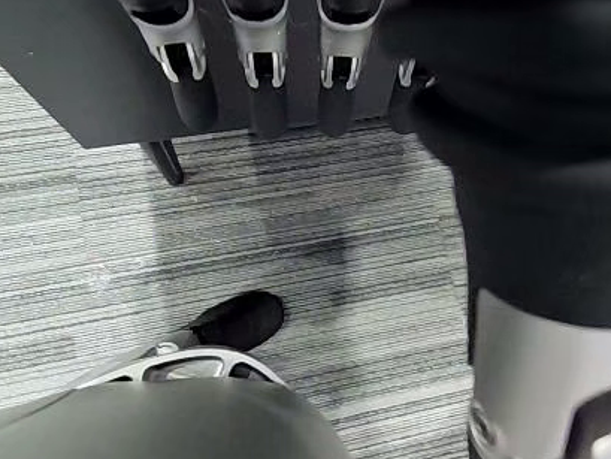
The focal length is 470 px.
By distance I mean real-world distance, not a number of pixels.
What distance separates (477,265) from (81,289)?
0.65 meters

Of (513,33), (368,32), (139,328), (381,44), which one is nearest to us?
(513,33)

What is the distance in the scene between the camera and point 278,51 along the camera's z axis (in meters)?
0.16

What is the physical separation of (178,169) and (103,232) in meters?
0.13

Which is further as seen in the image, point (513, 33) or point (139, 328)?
point (139, 328)

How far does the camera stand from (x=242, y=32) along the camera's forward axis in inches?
5.90

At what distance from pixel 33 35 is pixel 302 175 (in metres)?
0.44

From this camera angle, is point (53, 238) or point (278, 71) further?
point (53, 238)

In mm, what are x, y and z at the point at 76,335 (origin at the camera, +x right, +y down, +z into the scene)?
(-295, 137, 623)

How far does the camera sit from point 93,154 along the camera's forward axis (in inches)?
26.02

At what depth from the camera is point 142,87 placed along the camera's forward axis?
314mm

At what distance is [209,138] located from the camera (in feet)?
2.19

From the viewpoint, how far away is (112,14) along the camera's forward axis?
0.24 meters

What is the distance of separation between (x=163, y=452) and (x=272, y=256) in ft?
1.76

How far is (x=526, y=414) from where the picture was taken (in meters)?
0.08

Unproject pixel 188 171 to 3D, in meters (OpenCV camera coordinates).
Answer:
(-0.162, -0.082, 0.660)

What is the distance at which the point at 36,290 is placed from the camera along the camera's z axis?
630mm

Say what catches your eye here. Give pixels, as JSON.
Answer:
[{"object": "grey striped floor", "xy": [21, 263]}]
